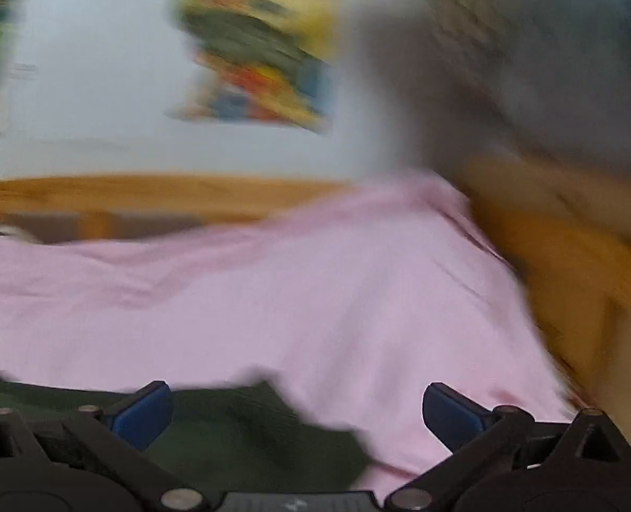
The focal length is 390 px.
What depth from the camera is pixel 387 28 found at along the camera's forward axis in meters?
0.584

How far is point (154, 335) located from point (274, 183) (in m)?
0.283

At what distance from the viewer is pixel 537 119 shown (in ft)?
1.200

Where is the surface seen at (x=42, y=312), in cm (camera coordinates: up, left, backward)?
(-5.4, 29.2, -34.7)

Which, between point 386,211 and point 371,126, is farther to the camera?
point 371,126

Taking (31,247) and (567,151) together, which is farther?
(31,247)

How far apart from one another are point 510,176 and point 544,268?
160 mm

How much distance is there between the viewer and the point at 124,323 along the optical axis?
369 millimetres

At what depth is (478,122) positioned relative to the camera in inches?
25.57

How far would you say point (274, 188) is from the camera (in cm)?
55.7

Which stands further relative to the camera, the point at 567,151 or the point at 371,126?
the point at 371,126

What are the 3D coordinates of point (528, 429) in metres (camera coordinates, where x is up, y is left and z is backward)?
(-0.037, -0.048, -0.072)

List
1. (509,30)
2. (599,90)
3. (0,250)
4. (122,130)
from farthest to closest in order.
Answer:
(122,130) → (0,250) → (509,30) → (599,90)

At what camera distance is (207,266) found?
0.471 meters

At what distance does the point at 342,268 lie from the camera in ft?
1.345

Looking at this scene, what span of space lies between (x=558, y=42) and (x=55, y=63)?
0.706 metres

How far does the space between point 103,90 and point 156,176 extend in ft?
0.645

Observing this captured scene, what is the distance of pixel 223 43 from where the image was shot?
0.552 metres

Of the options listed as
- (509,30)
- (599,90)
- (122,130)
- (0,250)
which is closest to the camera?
(599,90)

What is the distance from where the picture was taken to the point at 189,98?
566 millimetres

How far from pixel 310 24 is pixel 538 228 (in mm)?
460

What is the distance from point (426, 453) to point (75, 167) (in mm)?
634

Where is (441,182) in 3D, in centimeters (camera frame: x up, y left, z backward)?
(9.8, -16.4, -49.3)
